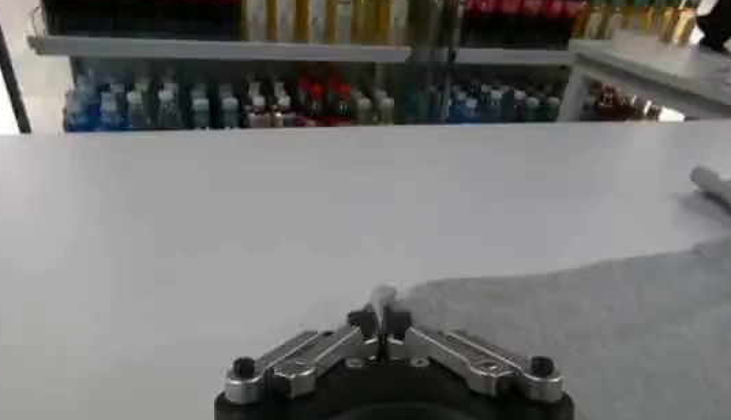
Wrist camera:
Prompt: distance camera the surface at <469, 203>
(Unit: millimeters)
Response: 345

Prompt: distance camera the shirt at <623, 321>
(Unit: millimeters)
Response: 248

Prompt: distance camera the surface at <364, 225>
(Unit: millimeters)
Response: 304

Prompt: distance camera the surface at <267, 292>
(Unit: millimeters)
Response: 237

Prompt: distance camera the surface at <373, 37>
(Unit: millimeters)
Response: 1188

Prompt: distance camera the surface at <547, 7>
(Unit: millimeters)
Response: 1275

